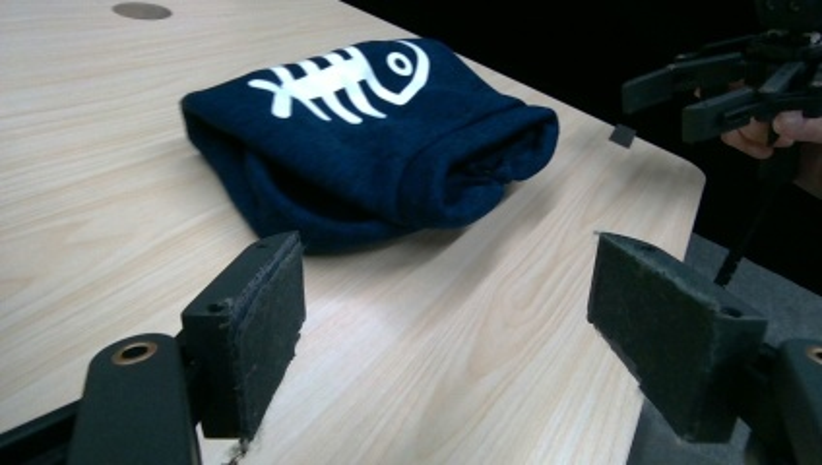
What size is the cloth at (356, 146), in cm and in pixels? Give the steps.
Physical size: about 20.8 cm
Endpoints: (221, 178), (533, 106)
Apparent size = sqrt((533 - 221)^2 + (178 - 106)^2) = 320 px
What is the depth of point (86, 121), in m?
0.264
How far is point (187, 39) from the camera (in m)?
0.384
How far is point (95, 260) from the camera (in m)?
0.191
